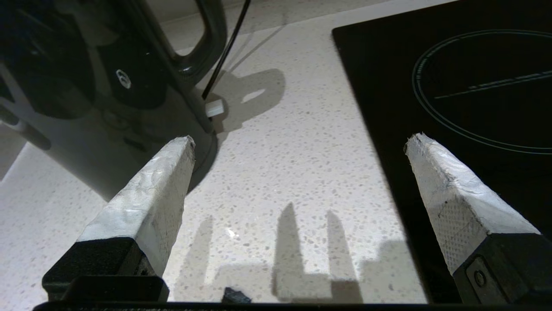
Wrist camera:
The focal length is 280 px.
Tell me whether the spot at (468, 255) is closer to the camera than the spot at (310, 13). (Y/N)
Y
Depth of the spot at (350, 183) from the viewer?
0.270 meters
At what distance from the camera does the spot at (303, 89) appear?
0.369 meters
